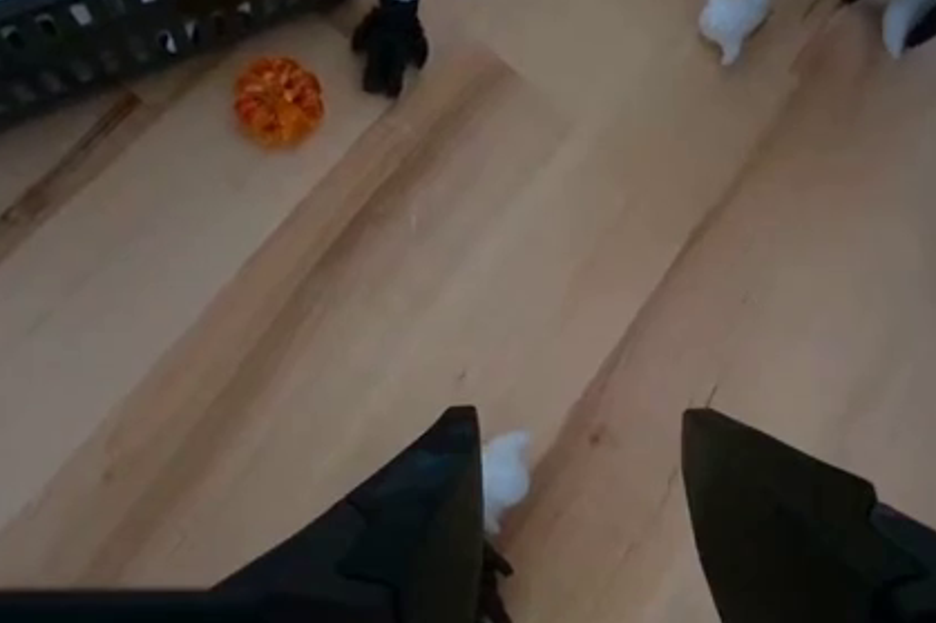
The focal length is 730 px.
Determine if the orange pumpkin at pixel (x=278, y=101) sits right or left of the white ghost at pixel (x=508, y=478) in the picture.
left
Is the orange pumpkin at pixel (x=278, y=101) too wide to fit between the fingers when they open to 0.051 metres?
nope
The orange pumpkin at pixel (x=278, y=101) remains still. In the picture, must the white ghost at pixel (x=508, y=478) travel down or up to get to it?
up
